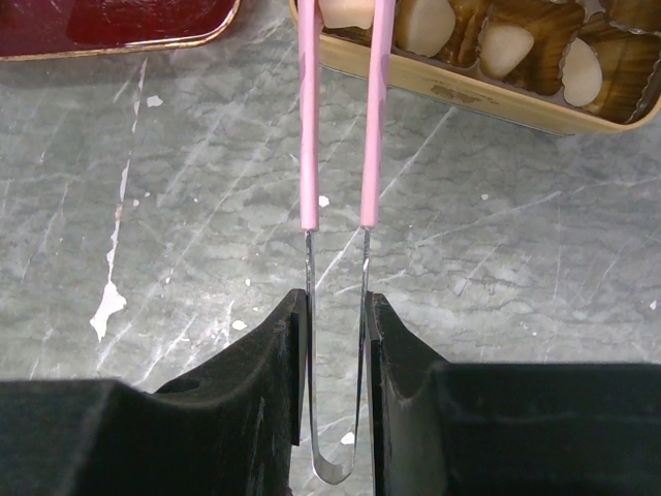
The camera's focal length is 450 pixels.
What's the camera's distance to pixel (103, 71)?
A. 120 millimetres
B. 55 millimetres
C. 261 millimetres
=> C
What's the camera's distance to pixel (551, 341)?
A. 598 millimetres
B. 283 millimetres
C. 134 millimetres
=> B
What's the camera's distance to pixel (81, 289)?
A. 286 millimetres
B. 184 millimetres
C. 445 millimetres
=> A
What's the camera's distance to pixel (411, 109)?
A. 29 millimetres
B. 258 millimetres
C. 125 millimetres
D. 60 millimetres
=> B
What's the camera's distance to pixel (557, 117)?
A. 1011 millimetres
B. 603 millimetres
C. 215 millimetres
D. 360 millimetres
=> C
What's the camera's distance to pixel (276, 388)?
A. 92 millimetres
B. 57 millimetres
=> A
